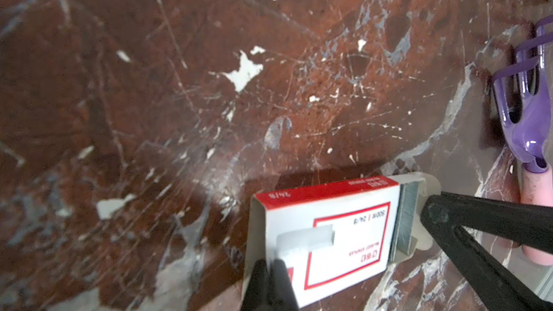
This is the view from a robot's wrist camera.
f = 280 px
### The pink handle should sit in the middle of the final image. Trimming is not allowed, only adding canvas: which side, left or right?
right

### Which of the gripper's sides, right or left, faces away from the pink handle from the wrist camera's view?
left

